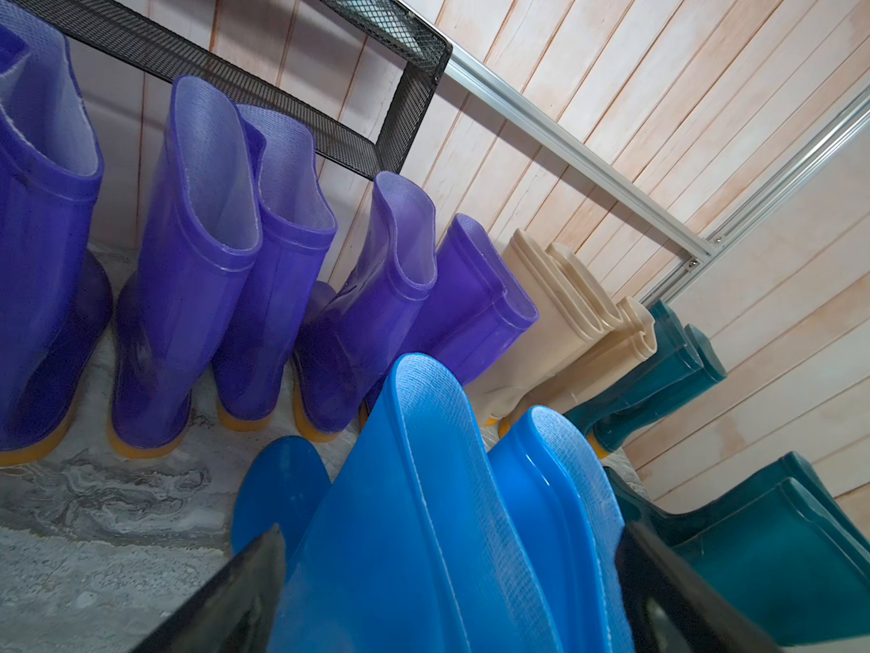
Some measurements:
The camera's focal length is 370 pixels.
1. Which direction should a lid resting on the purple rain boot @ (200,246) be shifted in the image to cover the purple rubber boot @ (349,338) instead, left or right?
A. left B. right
B. right
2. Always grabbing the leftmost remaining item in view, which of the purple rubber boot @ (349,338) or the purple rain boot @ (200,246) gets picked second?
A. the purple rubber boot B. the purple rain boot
A. the purple rubber boot
